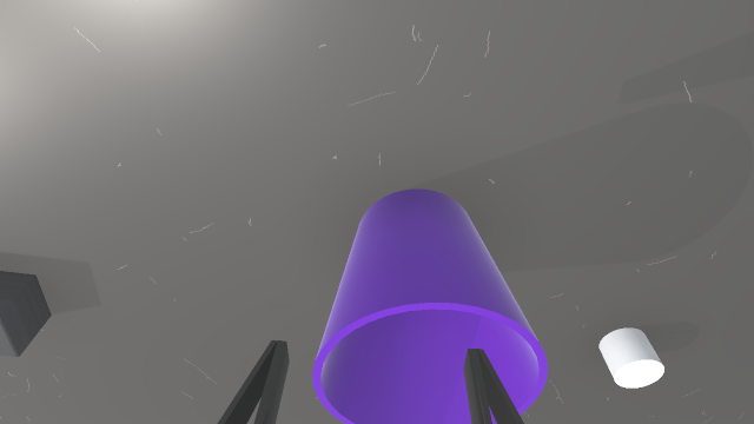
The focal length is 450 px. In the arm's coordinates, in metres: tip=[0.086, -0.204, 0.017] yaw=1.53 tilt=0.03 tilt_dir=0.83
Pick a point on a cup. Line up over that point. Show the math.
Cup: at (421, 348)
Where the gripper would land: (378, 171)
Offset right in the picture ≈ 0.022 m
Offset up in the picture ≈ -0.070 m
Picture right, in the arm's axes = (cos(yaw), sin(yaw)) = (cos(1.53), sin(1.53)) = (0.041, 0.999)
Picture up, in the arm's axes = (-sin(yaw), cos(yaw)) = (-0.999, 0.041)
Move = offset right × picture right + offset up × picture up = 0.022 × (0.041, 0.999) + (-0.070) × (-0.999, 0.041) = (0.071, 0.019) m
New position = tip + move = (0.086, -0.204) + (0.071, 0.019) = (0.157, -0.185) m
Distance to move = √(0.071² + 0.019²) = 0.073 m
Lined up already (within 0.02 m)? 0.073 ≥ 0.02, so no
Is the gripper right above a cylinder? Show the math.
Cylinder: at (630, 358)
Where the gripper would land: (378, 171)
Offset right in the picture ≈ 0.143 m
Offset up in the picture ≈ -0.104 m
Picture right, in the arm's axes = (cos(yaw), sin(yaw)) = (cos(1.53), sin(1.53)) = (0.041, 0.999)
Picture up, in the arm's axes = (-sin(yaw), cos(yaw)) = (-0.999, 0.041)
Move = offset right × picture right + offset up × picture up = 0.143 × (0.041, 0.999) + (-0.104) × (-0.999, 0.041) = (0.110, 0.139) m
New position = tip + move = (0.086, -0.204) + (0.110, 0.139) = (0.196, -0.065) m
Distance to move = √(0.110² + 0.139²) = 0.177 m
Lined up (within 0.02 m)? 0.177 ≥ 0.02, so no
